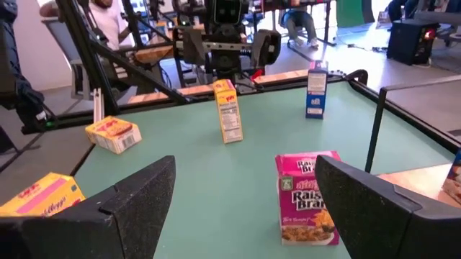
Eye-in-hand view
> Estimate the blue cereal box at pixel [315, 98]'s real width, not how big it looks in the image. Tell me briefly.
Around 42 millimeters across.
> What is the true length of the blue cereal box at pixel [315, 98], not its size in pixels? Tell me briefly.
138 millimeters or so.
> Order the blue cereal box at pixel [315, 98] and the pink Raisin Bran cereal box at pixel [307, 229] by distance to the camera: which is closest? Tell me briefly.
I'd say the pink Raisin Bran cereal box.
